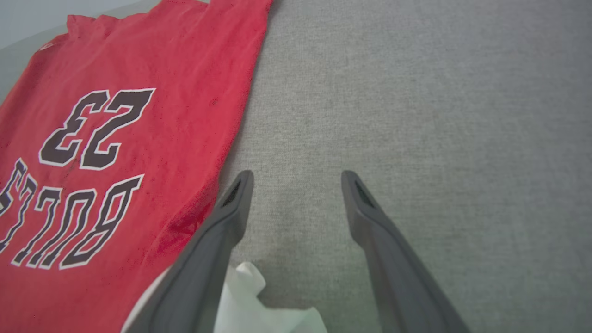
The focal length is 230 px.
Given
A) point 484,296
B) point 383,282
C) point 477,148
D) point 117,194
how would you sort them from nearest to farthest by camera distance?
point 383,282
point 484,296
point 477,148
point 117,194

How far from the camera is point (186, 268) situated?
0.207 ft

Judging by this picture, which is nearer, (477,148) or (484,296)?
(484,296)

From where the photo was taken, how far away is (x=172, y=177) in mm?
162

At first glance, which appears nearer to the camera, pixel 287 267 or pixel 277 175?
pixel 287 267

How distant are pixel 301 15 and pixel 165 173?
7.80 inches

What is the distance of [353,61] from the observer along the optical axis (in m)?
0.184

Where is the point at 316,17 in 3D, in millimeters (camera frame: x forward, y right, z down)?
(221, 21, -144)

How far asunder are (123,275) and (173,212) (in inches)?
2.05

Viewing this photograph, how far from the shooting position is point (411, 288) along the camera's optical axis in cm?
6.1

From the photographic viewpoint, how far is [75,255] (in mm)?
155

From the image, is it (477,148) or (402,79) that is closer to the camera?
(477,148)

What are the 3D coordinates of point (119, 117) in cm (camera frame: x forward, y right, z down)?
(20.2, -16.0, -4.2)

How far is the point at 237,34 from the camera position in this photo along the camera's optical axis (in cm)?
21.9

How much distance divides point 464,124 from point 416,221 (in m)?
0.074

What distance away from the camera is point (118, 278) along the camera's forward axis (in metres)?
0.144

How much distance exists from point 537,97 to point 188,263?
0.225 meters

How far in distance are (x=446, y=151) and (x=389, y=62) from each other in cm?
8.5

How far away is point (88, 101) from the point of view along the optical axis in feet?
0.727

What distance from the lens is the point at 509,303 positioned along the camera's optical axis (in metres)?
0.104

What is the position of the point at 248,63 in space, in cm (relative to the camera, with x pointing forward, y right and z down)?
(19.8, -4.1, -8.8)

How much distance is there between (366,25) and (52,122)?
1.070 ft

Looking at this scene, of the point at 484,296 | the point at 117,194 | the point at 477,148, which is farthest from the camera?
the point at 117,194
